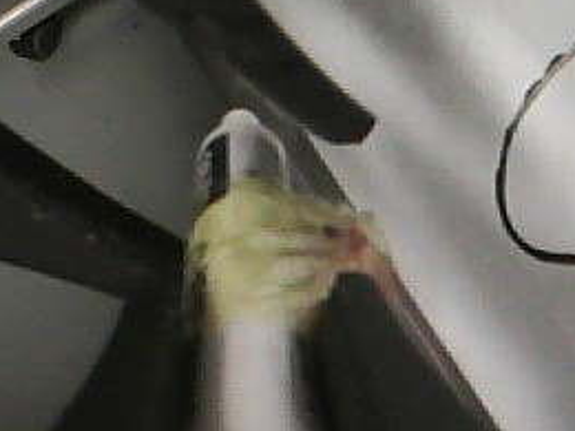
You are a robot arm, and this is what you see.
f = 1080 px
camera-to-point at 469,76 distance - 24.9 cm
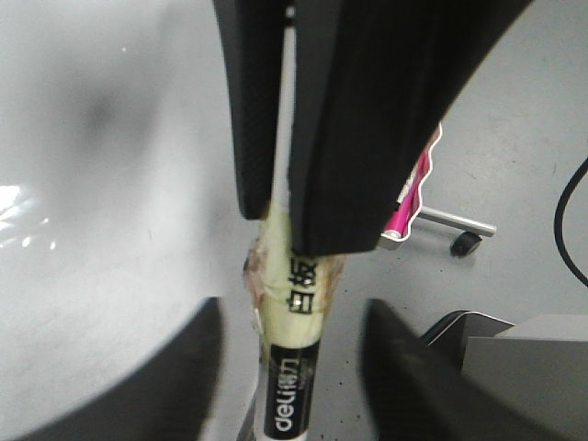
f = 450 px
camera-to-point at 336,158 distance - 9.1 cm
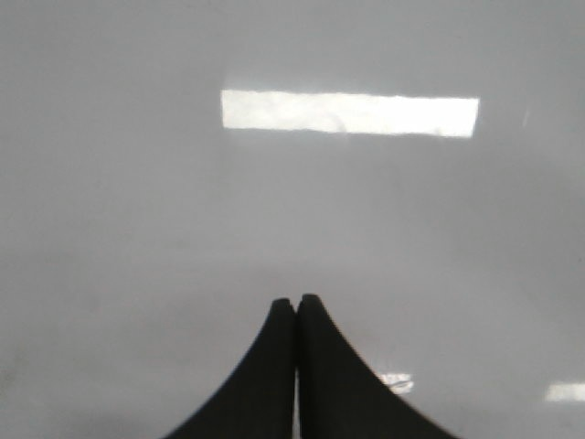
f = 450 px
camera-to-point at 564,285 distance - 19.8 cm
